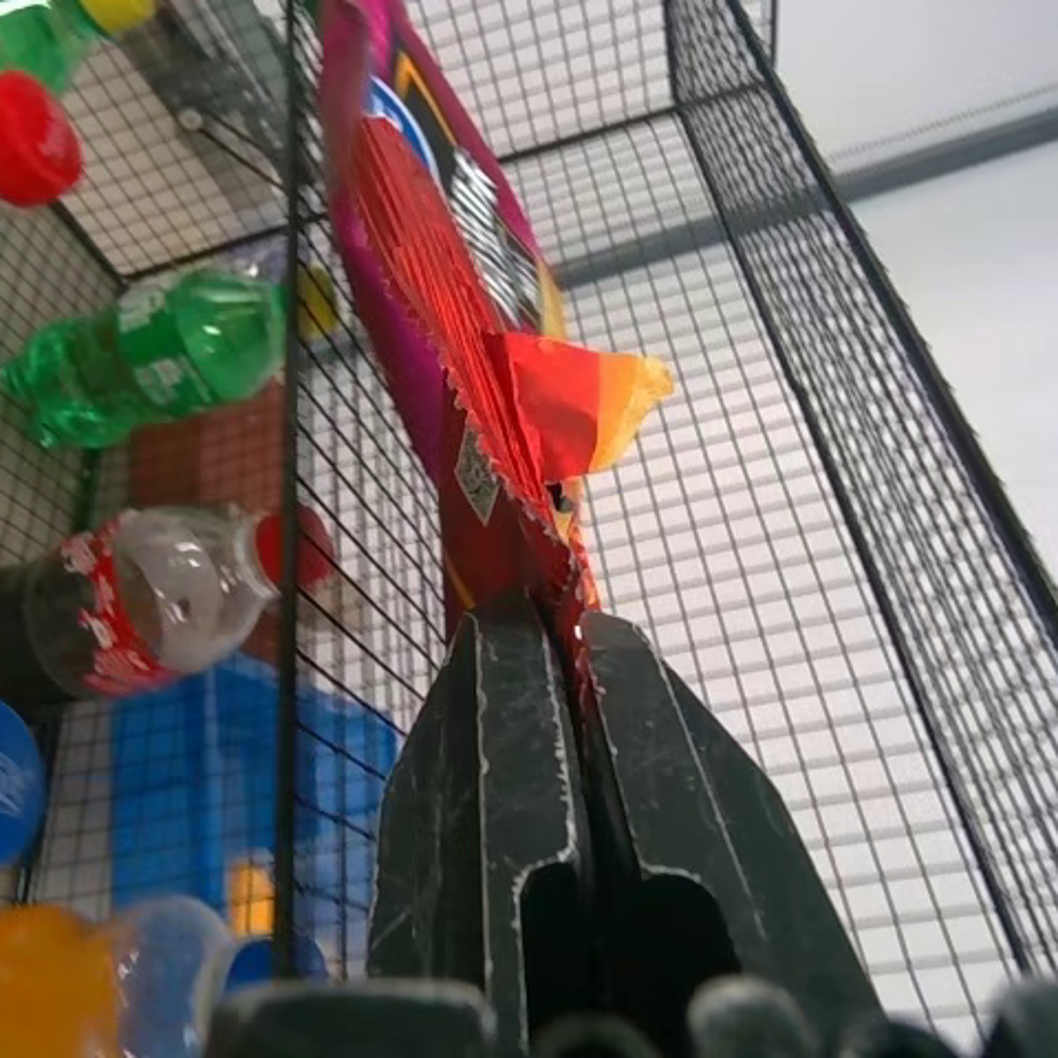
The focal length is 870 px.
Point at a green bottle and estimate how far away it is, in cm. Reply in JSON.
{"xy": [190, 347], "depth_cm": 38.4}
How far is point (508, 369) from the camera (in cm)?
11.7
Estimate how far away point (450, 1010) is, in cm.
4.7
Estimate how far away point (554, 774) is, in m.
0.065
